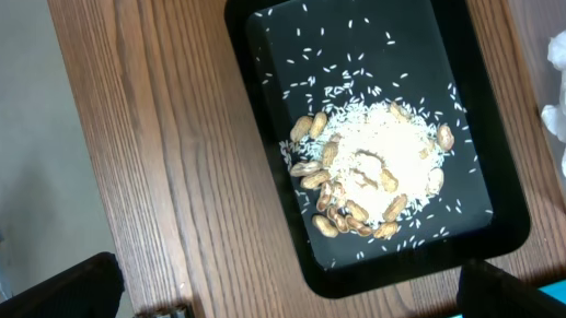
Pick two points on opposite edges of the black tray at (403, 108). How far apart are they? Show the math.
True size ≈ 19.2 cm
Edge pixels: (266, 150), (489, 83)
Size in the image = √((489 − 266)² + (150 − 83)²) = 233 px
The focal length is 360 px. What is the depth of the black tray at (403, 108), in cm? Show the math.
Distance from the camera = focal length × true size ÷ size in the image = 360 × 19.2 ÷ 233 = 29.7 cm
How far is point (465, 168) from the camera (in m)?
0.317
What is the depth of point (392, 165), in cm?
31.2
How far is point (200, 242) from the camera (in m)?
0.339
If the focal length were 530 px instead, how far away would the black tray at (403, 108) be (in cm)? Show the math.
Distance from the camera = focal length × true size ÷ size in the image = 530 × 19.2 ÷ 233 = 43.7 cm
